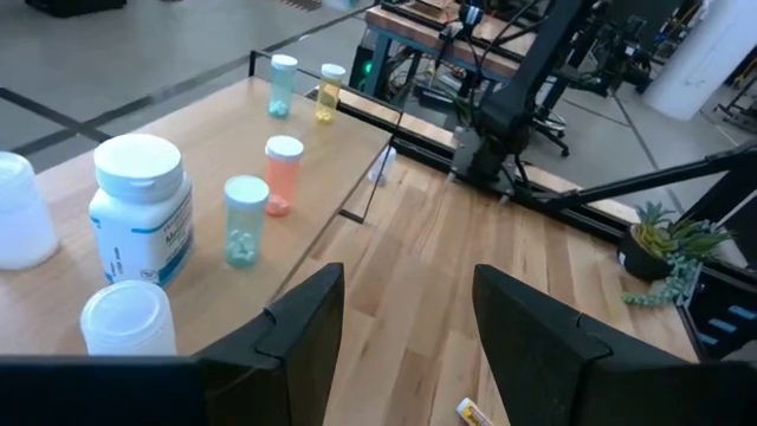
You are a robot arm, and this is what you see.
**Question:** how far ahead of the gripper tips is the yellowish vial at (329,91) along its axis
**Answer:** 13.9 in

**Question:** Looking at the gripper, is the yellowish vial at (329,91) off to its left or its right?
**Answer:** Left

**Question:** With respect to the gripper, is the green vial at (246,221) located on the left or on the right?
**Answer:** Left

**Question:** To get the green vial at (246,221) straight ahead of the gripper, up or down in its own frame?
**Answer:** Down

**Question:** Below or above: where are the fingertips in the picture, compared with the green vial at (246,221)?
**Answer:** Below

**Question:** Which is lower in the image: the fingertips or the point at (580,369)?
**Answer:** The point at (580,369)

